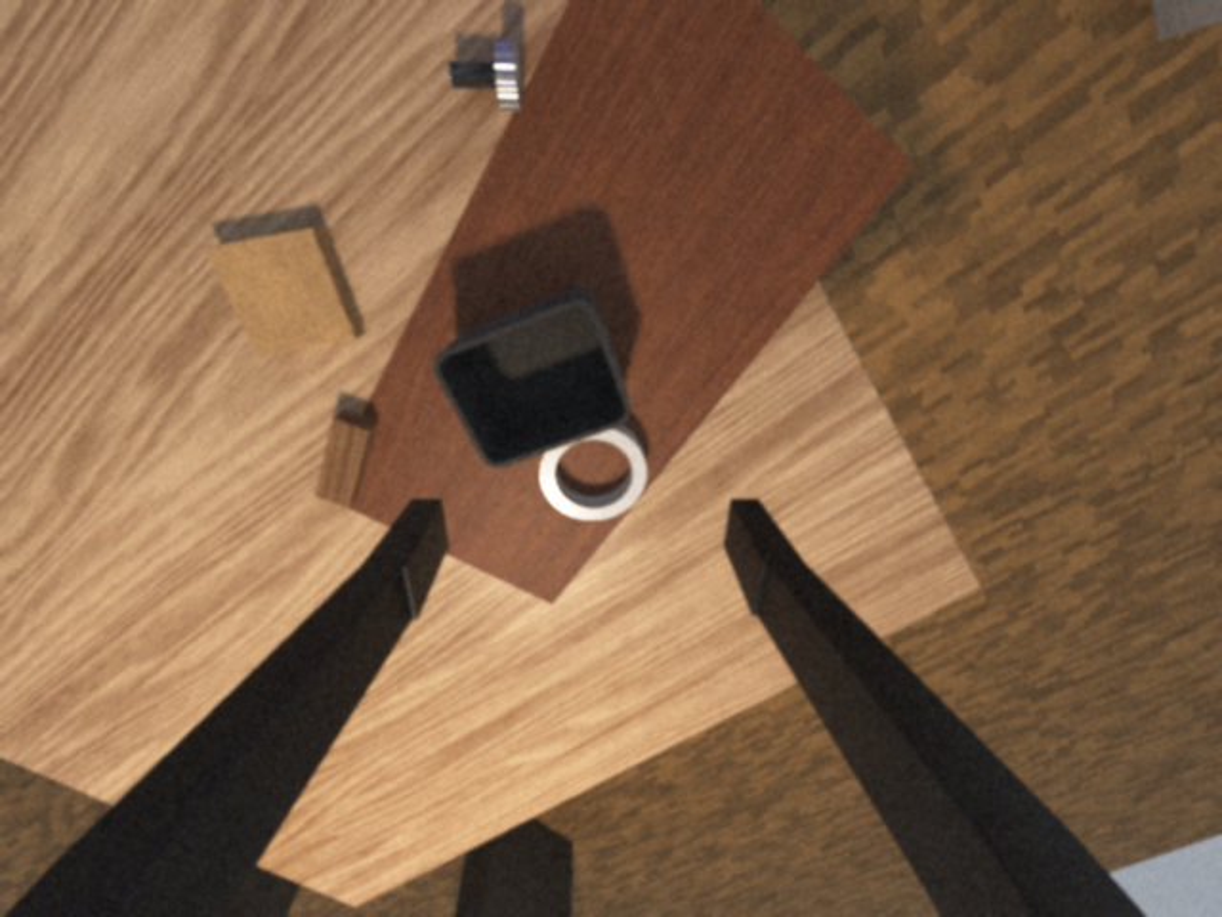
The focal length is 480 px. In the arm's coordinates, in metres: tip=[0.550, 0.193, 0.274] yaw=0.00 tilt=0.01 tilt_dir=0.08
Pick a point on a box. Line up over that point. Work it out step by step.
Box: pixel (287, 289)
Spot straight below the gripper: (586, 321)
Error right in the picture ~ -0.235 m
Error up in the picture ~ 0.024 m
Picture right, in the arm's axes = (cos(yaw), sin(yaw)) = (cos(0.00), sin(0.00)) = (1.000, 0.000)
Picture up, in the arm's axes = (-sin(yaw), cos(yaw)) = (0.000, 1.000)
Move = error right * picture right + error up * picture up = -0.235 * (1.000, 0.000) + 0.024 * (0.000, 1.000) = (-0.235, 0.024) m
Target = tip + move = (0.550, 0.193) + (-0.235, 0.024) = (0.315, 0.217) m
Length of the move = sqrt((-0.235)**2 + 0.024**2) = 0.236 m
Lined up before the move (within 0.02 m)? 0.236 >= 0.02, so no
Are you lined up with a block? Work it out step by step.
Block: pixel (346, 457)
Spot straight below the gripper: (586, 321)
Error right in the picture ~ -0.219 m
Error up in the picture ~ -0.121 m
Picture right, in the arm's axes = (cos(yaw), sin(yaw)) = (cos(0.00), sin(0.00)) = (1.000, 0.000)
Picture up, in the arm's axes = (-sin(yaw), cos(yaw)) = (0.000, 1.000)
Move = error right * picture right + error up * picture up = -0.219 * (1.000, 0.000) + (-0.121) * (0.000, 1.000) = (-0.219, -0.121) m
Target = tip + move = (0.550, 0.193) + (-0.219, -0.121) = (0.331, 0.072) m
Length of the move = sqrt((-0.219)**2 + (-0.121)**2) = 0.250 m
Lined up (within 0.02 m)? 0.250 >= 0.02, so no
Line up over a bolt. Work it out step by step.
Bolt: pixel (493, 75)
Spot straight below the gripper: (586, 321)
Error right in the picture ~ -0.063 m
Error up in the picture ~ 0.164 m
Picture right, in the arm's axes = (cos(yaw), sin(yaw)) = (cos(0.00), sin(0.00)) = (1.000, 0.000)
Picture up, in the arm's axes = (-sin(yaw), cos(yaw)) = (0.000, 1.000)
Move = error right * picture right + error up * picture up = -0.063 * (1.000, 0.000) + 0.164 * (0.000, 1.000) = (-0.063, 0.164) m
Target = tip + move = (0.550, 0.193) + (-0.063, 0.164) = (0.487, 0.357) m
Length of the move = sqrt((-0.063)**2 + 0.164**2) = 0.176 m
Lined up before the move (within 0.02 m)? 0.176 >= 0.02, so no
